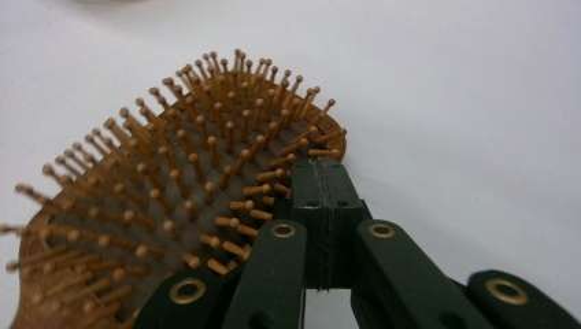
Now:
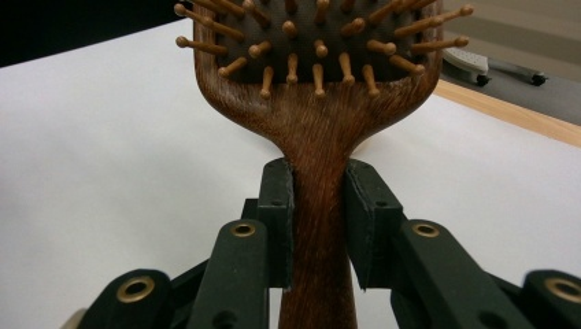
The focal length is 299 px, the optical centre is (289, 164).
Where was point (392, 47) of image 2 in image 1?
moved
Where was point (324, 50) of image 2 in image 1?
moved
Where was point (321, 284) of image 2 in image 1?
moved
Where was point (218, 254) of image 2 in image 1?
on the gripper
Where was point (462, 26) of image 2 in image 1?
out of view
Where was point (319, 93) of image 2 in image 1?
moved
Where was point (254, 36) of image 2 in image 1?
moved
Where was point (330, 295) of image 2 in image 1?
moved
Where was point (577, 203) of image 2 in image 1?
[432, 17]
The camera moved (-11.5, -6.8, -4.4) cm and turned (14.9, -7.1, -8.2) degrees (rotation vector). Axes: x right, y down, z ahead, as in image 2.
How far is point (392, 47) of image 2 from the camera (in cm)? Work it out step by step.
Same point in image 1: it moved, so can't triangulate
Estimated depth: about 7.8 cm
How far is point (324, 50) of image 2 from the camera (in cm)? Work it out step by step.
Same point in image 1: it moved, so can't triangulate
Estimated depth: about 7.6 cm
